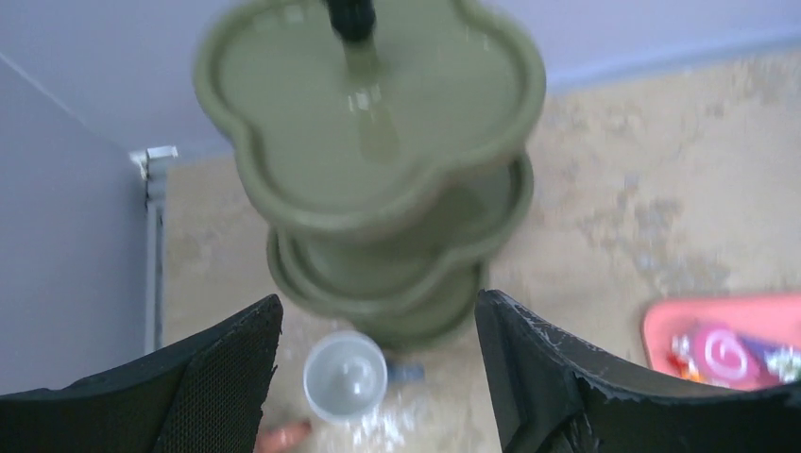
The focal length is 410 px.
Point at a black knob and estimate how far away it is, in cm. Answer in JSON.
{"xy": [357, 23], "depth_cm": 19.5}
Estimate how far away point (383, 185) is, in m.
0.208
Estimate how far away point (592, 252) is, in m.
0.451
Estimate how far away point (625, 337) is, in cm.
41.8
